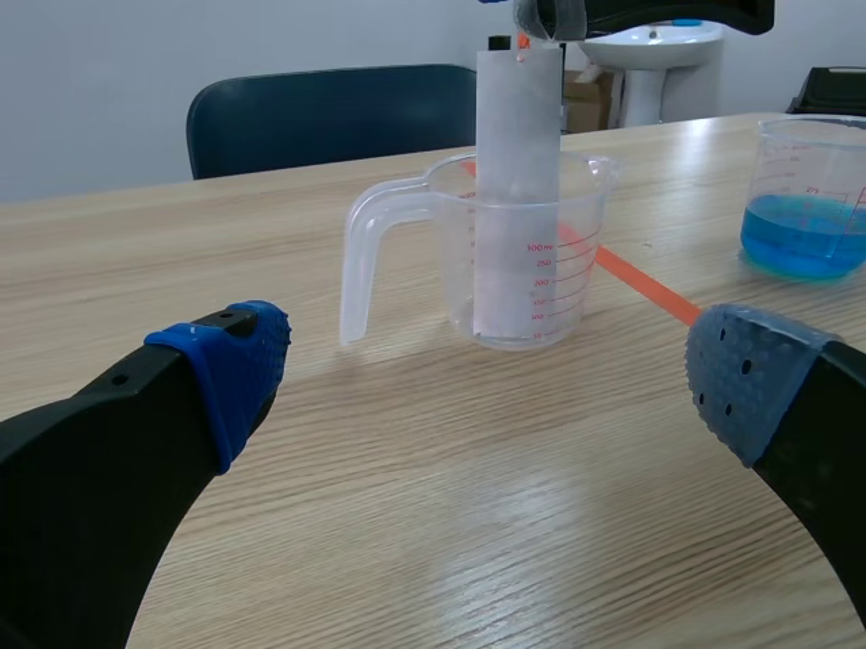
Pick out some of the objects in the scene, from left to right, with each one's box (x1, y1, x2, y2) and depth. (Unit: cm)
1. dark blue chair: [187, 65, 476, 180], 69.9 cm
2. clear plastic measuring cup: [341, 153, 617, 350], 25.1 cm
3. black plastic object: [488, 35, 511, 51], 179.8 cm
4. cardboard box: [564, 72, 614, 133], 241.5 cm
5. white pedestal sink: [580, 22, 724, 127], 211.9 cm
6. blue liquid: [742, 195, 866, 279], 33.7 cm
7. clear plastic measuring cup: [742, 115, 866, 279], 32.8 cm

